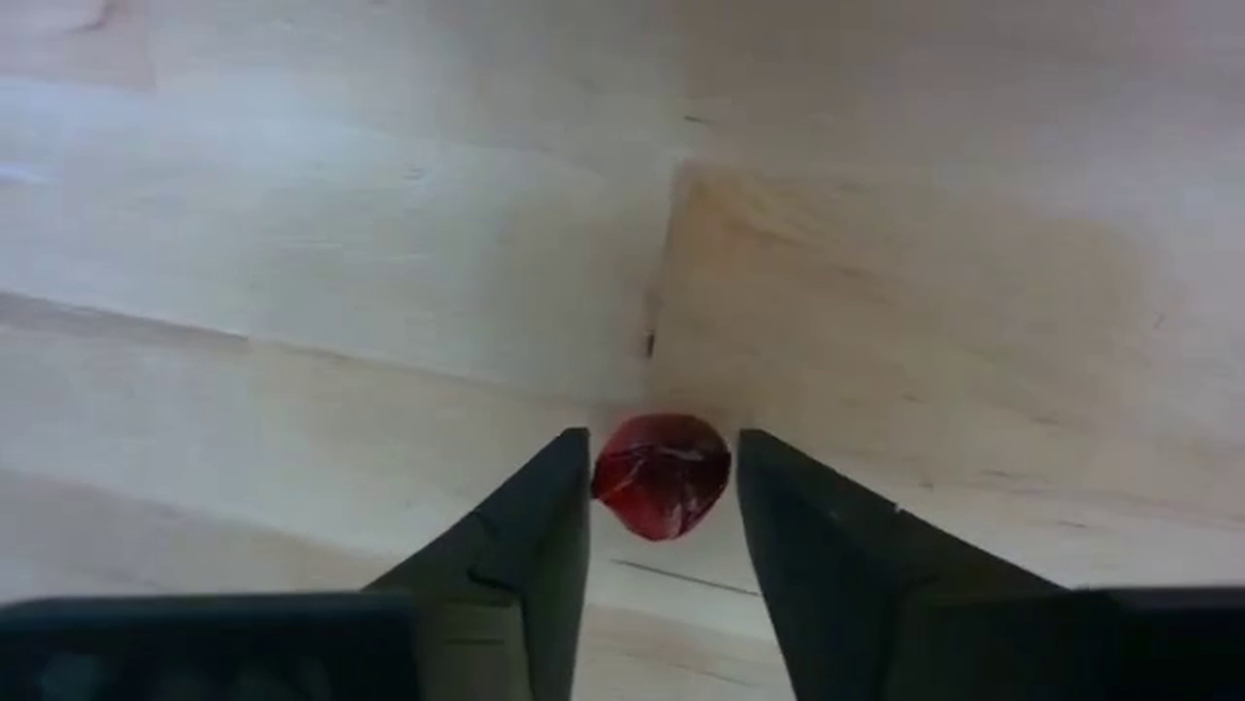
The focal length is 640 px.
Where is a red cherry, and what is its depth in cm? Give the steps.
Pixel: (662, 479)
Opposite edges: (621, 521), (704, 420)
Span in pixels = √((704 − 621)² + (521 − 420)²) = 131 px
Actual span ≈ 2.2 cm
Depth = focal length × actual span / span in pixels = 640 × 2.2 / 131 = 10.7 cm
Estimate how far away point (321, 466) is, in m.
0.132
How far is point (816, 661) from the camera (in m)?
0.077
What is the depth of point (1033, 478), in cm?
10.3
